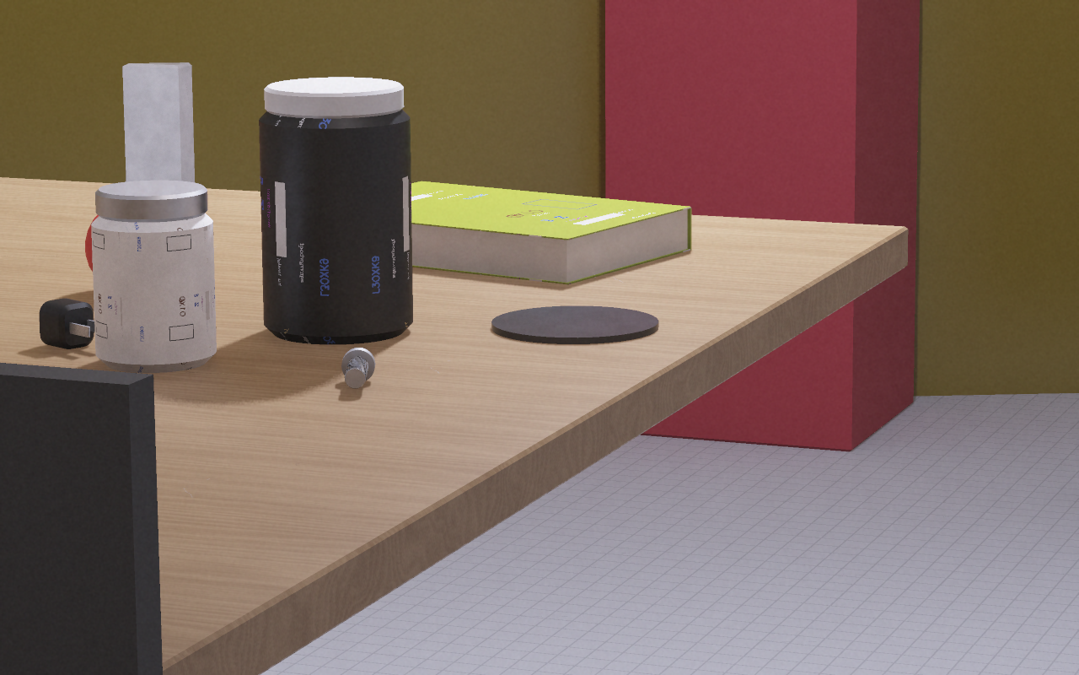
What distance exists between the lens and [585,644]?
3661 mm

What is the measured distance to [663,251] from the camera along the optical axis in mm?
2226

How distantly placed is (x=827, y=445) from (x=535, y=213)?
2.394 m

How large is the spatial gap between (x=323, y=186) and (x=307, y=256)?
4.3 cm

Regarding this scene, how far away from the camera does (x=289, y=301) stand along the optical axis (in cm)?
193.7

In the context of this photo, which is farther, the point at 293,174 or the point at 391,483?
the point at 293,174

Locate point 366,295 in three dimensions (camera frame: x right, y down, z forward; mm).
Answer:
(-102, -25, 1932)

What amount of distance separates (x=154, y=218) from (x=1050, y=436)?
2.962 metres

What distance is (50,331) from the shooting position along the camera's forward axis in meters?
1.930

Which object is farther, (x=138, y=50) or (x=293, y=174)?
(x=138, y=50)

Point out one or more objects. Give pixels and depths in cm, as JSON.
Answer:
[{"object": "jar", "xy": [335, 210], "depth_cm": 191.8}]

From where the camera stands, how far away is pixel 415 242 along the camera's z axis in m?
2.191

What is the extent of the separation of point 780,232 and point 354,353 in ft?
1.863

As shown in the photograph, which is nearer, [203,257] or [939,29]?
[203,257]

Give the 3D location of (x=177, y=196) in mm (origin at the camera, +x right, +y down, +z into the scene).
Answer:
(-203, -79, 1847)

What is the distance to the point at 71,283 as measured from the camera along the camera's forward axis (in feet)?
7.037

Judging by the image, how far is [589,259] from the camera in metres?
2.148

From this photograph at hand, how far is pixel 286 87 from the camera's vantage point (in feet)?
6.362
